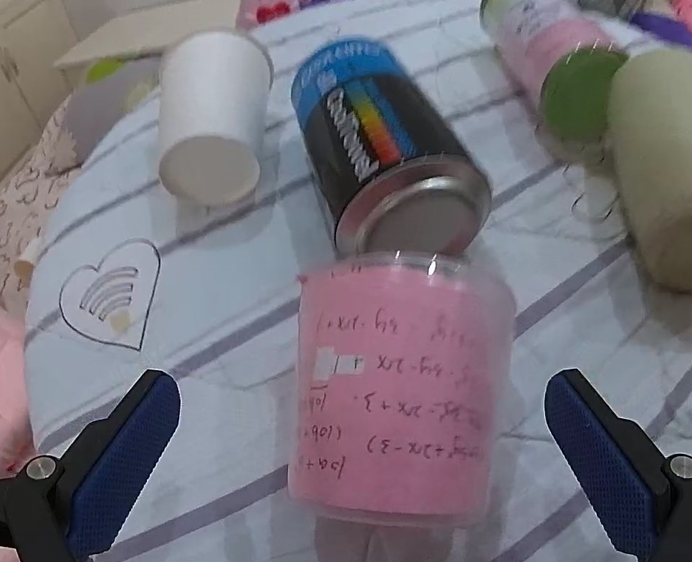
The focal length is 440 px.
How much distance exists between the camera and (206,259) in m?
0.20

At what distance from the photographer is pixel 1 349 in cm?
47.8

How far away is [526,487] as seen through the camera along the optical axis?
128 millimetres

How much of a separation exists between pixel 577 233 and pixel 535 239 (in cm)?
2.2

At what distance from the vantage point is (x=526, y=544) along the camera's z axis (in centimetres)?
11.6

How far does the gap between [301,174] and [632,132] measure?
17.0cm

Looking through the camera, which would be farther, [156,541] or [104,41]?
[104,41]

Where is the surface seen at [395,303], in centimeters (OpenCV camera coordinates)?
(1.2, 0.6, 11.0)

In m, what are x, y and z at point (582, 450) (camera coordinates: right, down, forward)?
(0.054, 0.040, 0.085)

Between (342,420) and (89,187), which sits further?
(89,187)

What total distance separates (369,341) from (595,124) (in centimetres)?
19.7

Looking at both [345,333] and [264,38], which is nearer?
[345,333]

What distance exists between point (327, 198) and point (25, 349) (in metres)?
0.18

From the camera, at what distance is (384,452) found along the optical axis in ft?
0.32

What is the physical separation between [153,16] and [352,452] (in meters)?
1.63

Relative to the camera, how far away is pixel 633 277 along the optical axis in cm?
16.8

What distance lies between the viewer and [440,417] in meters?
0.10

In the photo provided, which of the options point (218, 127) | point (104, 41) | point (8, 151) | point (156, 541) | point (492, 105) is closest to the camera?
point (156, 541)

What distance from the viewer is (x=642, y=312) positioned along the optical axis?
0.516ft

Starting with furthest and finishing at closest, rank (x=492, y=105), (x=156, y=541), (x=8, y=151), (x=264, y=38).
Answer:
(x=8, y=151), (x=264, y=38), (x=492, y=105), (x=156, y=541)

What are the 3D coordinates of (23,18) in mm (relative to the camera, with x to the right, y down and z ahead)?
(-1351, -1037, 1202)

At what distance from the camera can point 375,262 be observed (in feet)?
0.38

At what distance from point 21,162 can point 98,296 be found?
6.027ft
